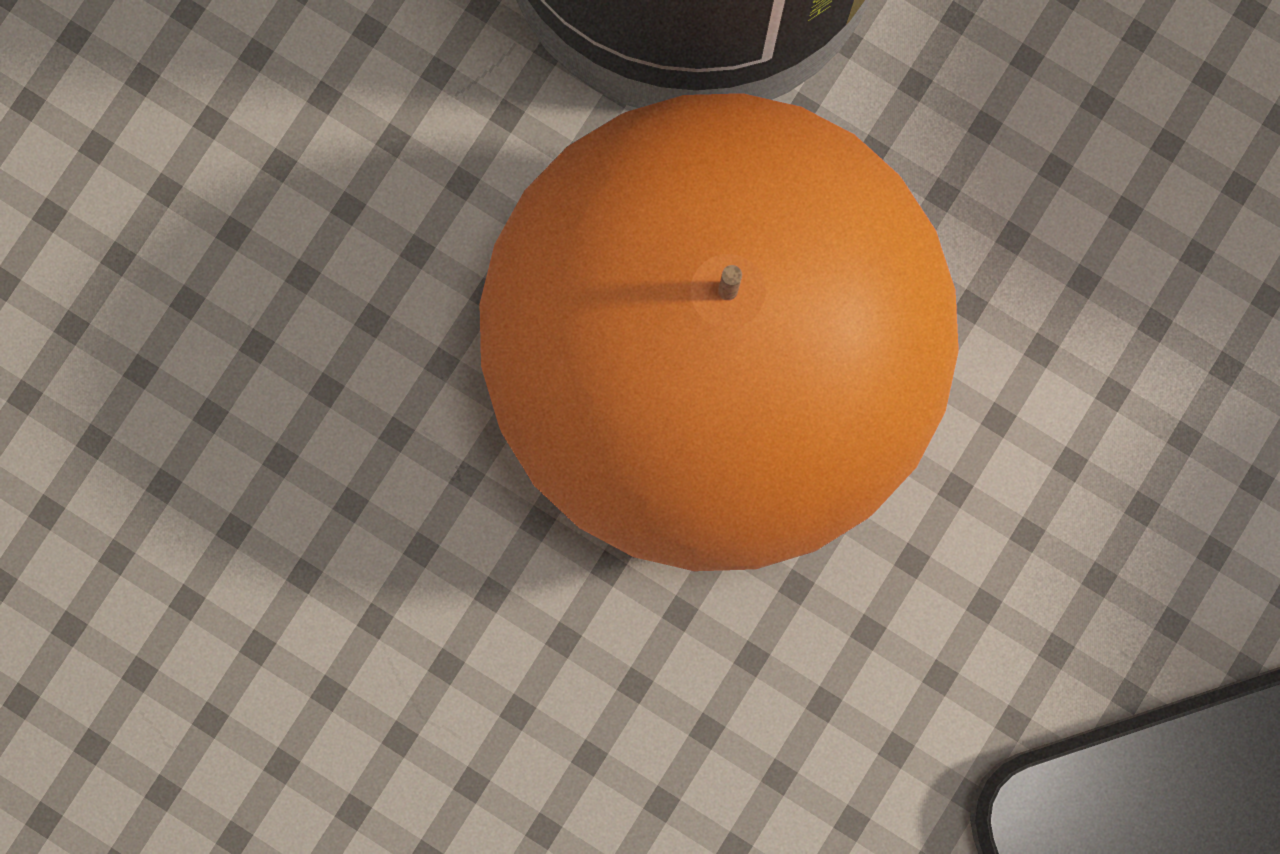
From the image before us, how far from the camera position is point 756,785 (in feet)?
1.106

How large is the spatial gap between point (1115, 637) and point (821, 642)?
0.146 feet

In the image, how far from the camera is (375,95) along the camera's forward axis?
0.351 m

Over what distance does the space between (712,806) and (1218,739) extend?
0.075m

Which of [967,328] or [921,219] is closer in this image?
[921,219]

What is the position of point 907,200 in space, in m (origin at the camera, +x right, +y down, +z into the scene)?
(0.036, -0.030, 0.302)

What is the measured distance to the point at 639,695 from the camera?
339 mm

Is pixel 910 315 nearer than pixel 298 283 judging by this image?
Yes

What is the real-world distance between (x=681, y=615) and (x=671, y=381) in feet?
0.215

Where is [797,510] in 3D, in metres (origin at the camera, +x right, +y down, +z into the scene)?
(0.021, 0.011, 0.295)

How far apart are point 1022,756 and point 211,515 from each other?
12.7 cm

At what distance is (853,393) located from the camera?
0.288 metres

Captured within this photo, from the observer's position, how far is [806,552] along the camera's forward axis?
31.1cm

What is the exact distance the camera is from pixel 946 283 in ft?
0.994

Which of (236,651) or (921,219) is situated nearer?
(921,219)

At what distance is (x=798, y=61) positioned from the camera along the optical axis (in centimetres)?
33.5

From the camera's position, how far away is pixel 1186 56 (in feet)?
1.157

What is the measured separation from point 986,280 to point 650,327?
0.269ft

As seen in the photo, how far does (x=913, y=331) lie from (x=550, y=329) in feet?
0.155

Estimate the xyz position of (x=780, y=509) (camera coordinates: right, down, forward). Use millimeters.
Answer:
(18, 11, 293)

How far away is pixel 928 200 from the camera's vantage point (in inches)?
13.75
